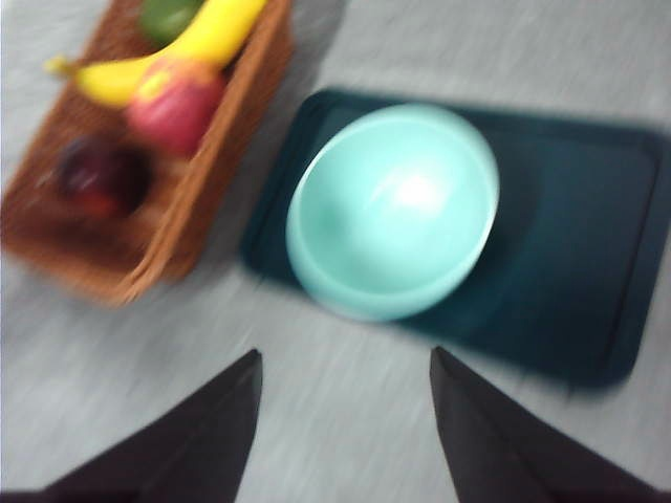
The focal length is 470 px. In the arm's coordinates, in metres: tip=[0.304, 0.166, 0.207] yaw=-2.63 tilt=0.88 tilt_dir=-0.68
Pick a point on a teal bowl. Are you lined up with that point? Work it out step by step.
Teal bowl: at (392, 210)
Spot straight below the gripper: (469, 421)
Gap right in the image ~ -0.034 m
Gap up in the image ~ 0.137 m
Image right, in the arm's axes = (cos(yaw), sin(yaw)) = (cos(-2.63), sin(-2.63)) = (-0.872, -0.490)
Image up, in the arm's axes = (-sin(yaw), cos(yaw)) = (0.490, -0.872)
Move = gap right * image right + gap up * image up = -0.034 * (-0.872, -0.490) + 0.137 * (0.490, -0.872) = (0.097, -0.103) m
Target = tip + move = (0.304, 0.166) + (0.097, -0.103) = (0.401, 0.063) m
Distance to move = sqrt(0.097**2 + (-0.103)**2) = 0.141 m
Lined up (within 0.02 m)? 0.141 >= 0.02, so no
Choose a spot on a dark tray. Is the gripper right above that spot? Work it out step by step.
Dark tray: at (553, 301)
Spot straight below the gripper: (469, 421)
Gap right in the image ~ 0.055 m
Gap up in the image ~ 0.064 m
Image right, in the arm's axes = (cos(yaw), sin(yaw)) = (cos(-2.63), sin(-2.63)) = (-0.872, -0.490)
Image up, in the arm's axes = (-sin(yaw), cos(yaw)) = (0.490, -0.872)
Move = gap right * image right + gap up * image up = 0.055 * (-0.872, -0.490) + 0.064 * (0.490, -0.872) = (-0.017, -0.083) m
Target = tip + move = (0.304, 0.166) + (-0.017, -0.083) = (0.287, 0.083) m
Distance to move = sqrt((-0.017)**2 + (-0.083)**2) = 0.085 m
Lined up (within 0.02 m)? 0.085 >= 0.02, so no
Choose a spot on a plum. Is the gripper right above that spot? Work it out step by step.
Plum: at (103, 175)
Spot straight below the gripper: (469, 421)
Gap right in the image ~ -0.247 m
Gap up in the image ~ 0.181 m
Image right, in the arm's axes = (cos(yaw), sin(yaw)) = (cos(-2.63), sin(-2.63)) = (-0.872, -0.490)
Image up, in the arm's axes = (-sin(yaw), cos(yaw)) = (0.490, -0.872)
Move = gap right * image right + gap up * image up = -0.247 * (-0.872, -0.490) + 0.181 * (0.490, -0.872) = (0.304, -0.037) m
Target = tip + move = (0.304, 0.166) + (0.304, -0.037) = (0.608, 0.129) m
Distance to move = sqrt(0.304**2 + (-0.037)**2) = 0.306 m
Lined up (within 0.02 m)? 0.306 >= 0.02, so no
